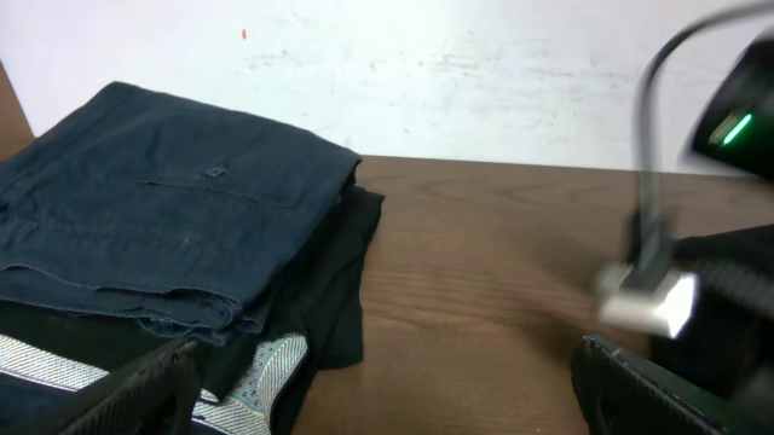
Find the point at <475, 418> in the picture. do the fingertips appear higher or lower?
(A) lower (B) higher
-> B
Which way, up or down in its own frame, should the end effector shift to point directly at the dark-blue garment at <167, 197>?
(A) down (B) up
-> A
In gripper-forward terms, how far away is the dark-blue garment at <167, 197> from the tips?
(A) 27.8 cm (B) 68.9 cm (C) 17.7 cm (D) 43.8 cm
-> C
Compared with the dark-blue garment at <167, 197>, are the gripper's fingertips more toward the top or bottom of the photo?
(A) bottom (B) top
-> A
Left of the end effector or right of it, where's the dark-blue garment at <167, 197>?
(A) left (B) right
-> A
